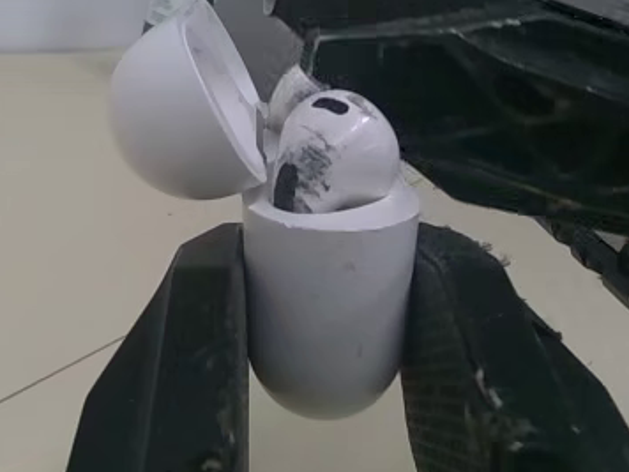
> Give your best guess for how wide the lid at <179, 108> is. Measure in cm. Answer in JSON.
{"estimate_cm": 1.8}
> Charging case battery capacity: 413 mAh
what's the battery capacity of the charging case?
The charging case's battery capacity is 413 mAh.
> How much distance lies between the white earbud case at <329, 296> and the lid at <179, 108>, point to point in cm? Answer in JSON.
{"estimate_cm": 2.5}
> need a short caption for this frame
Gripper holding an open earbud case
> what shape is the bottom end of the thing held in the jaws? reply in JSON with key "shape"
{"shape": "rounded"}
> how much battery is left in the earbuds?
can't tell from the photo
